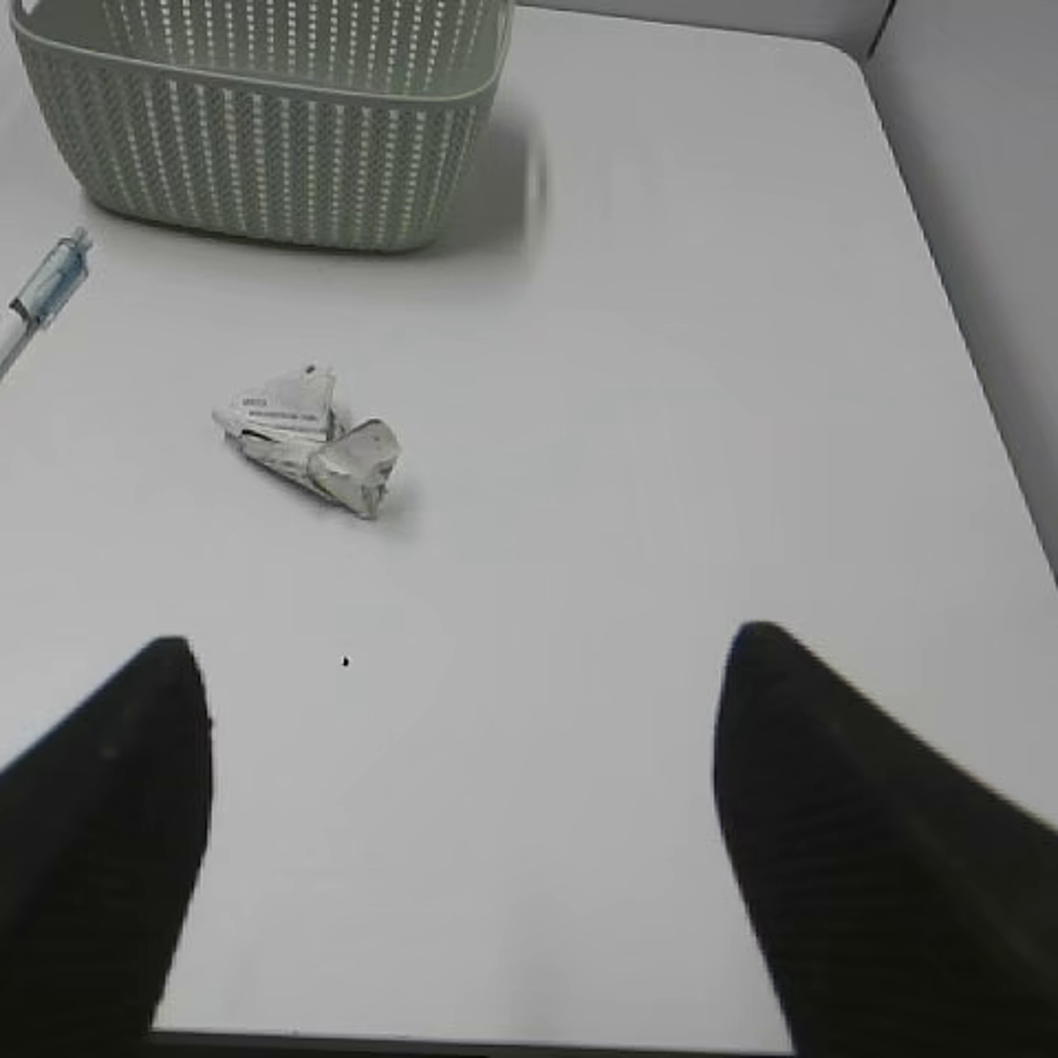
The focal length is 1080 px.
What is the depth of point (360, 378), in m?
0.463
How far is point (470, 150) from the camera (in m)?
0.475
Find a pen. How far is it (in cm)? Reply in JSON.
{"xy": [62, 270], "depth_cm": 47.2}
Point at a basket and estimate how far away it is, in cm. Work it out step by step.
Position in the image: (316, 122)
Endpoints: (47, 125), (483, 125)
Size in pixels = 483 - 47 = 436 px
Physical size ≈ 18.7 cm
Depth = focal length * physical size / size in pixels = 1080 * 18.7 / 436 = 46.3 cm
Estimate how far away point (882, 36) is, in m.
0.698
